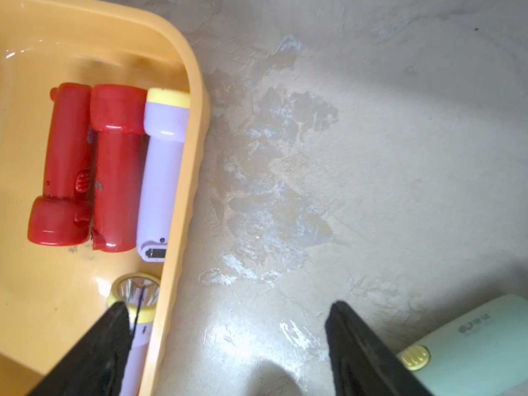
jaw tips to the red flashlight seen at <62, 208> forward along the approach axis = 0.12m.
lateral correction for the red flashlight seen at <62, 208> = Left.
